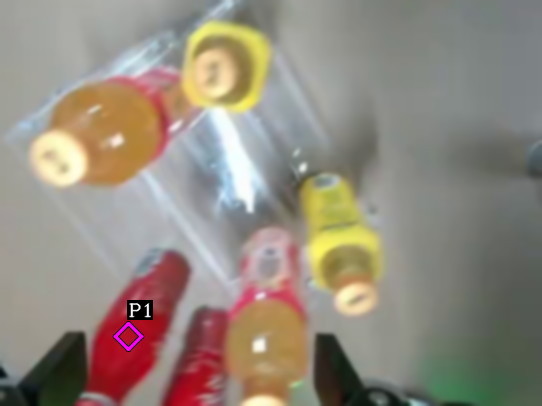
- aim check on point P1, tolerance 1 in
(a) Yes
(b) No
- b
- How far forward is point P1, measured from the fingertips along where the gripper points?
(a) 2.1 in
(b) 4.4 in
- b
